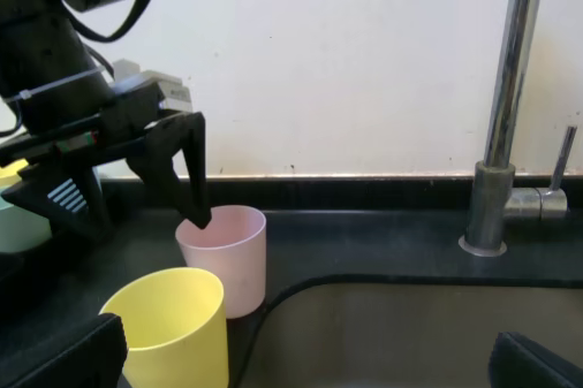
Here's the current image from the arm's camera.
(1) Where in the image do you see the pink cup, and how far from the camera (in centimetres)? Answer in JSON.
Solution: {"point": [228, 259], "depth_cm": 29.9}
